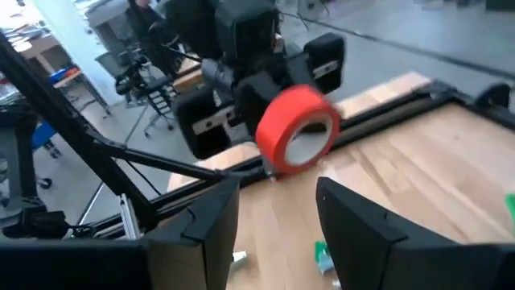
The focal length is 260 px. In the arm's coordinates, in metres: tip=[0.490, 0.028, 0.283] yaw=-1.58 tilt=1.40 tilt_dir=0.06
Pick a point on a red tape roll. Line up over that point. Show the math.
Red tape roll: at (285, 115)
Going straight down, the gripper lands: below the picture
Gap right in the picture ≈ 0.007 m
Gap up in the picture ≈ 0.077 m
Picture right, in the arm's axes = (cos(yaw), sin(yaw)) = (cos(-1.58), sin(-1.58)) = (-0.009, -1.000)
Picture up, in the arm's axes = (-sin(yaw), cos(yaw)) = (1.000, -0.009)
Move = gap right × picture right + gap up × picture up = 0.007 × (-0.009, -1.000) + 0.077 × (1.000, -0.009) = (0.077, -0.008) m
Target = tip + move = (0.490, 0.028) + (0.077, -0.008) = (0.567, 0.020) m
Length of the move = √(0.077² + (-0.008)²) = 0.077 m
Lined up to begin with (within 0.02 m)? 0.077 ≥ 0.02, so no
